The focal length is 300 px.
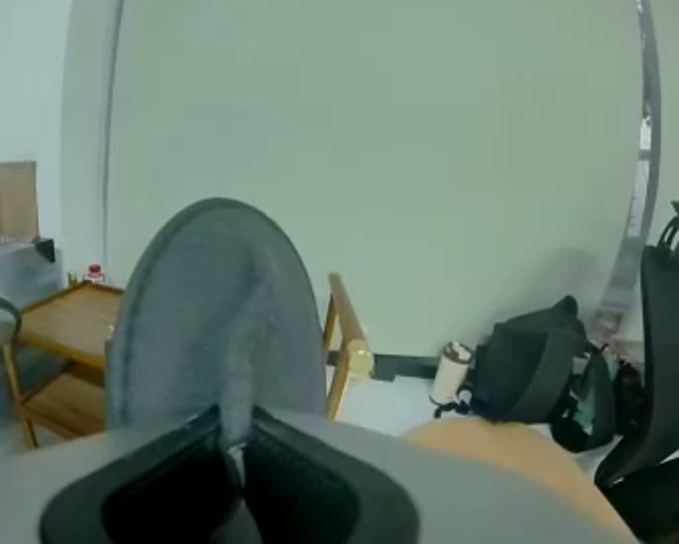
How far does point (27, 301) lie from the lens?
0.452 m

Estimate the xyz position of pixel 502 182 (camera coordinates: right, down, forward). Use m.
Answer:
(0.470, -0.240, 0.846)

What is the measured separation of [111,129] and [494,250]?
3.849 feet

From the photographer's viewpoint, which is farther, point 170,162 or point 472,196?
point 472,196

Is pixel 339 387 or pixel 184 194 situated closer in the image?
pixel 339 387

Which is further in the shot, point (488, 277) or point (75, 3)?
point (488, 277)

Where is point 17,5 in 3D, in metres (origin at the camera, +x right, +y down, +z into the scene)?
(-0.869, -0.818, 0.355)

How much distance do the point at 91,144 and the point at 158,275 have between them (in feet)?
2.819

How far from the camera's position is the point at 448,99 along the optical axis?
2.502ft

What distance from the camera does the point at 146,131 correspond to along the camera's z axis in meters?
0.669

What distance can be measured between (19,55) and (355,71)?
96.3 cm

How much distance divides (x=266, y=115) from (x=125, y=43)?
0.496 metres

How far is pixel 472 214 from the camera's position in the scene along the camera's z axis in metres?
0.862

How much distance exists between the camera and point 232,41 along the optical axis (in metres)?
0.643

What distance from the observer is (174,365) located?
107mm

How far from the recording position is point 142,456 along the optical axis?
0.205 feet

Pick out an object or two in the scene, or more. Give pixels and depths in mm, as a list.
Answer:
- slipper [208,313]: 119 mm

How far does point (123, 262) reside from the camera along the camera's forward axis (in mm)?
757
